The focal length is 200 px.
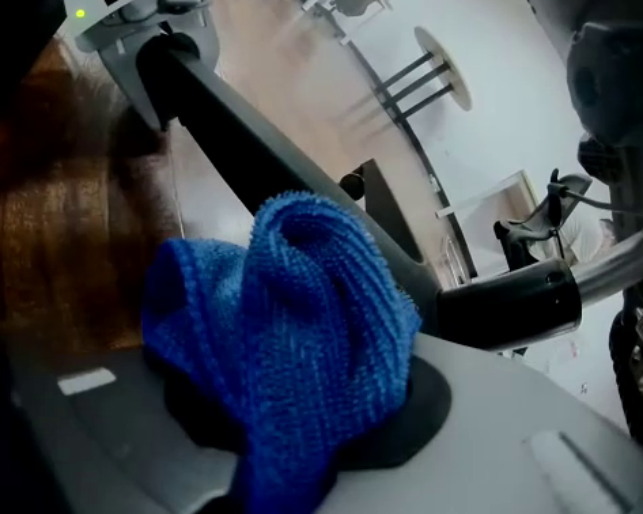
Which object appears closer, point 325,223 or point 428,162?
point 325,223

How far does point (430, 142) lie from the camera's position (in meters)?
1.997

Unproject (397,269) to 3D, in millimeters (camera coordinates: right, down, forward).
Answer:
(52, 10, 139)

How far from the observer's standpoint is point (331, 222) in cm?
7.3

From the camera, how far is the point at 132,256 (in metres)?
0.137

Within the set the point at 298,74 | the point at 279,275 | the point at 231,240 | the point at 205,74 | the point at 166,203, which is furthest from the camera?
the point at 298,74

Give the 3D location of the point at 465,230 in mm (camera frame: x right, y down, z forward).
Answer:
(1674, -244, 2110)

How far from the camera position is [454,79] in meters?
1.285

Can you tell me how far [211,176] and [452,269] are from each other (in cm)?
144.7

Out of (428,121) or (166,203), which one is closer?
(166,203)

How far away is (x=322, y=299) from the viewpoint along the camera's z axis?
2.70 inches

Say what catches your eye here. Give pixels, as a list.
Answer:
- blue cloth (290, 337)

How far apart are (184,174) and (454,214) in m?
2.576

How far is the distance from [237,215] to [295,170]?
0.493ft

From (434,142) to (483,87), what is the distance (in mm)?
873

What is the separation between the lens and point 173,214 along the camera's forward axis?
0.566 ft

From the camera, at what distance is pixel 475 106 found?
157.5cm

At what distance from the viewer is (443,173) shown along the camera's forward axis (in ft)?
6.780
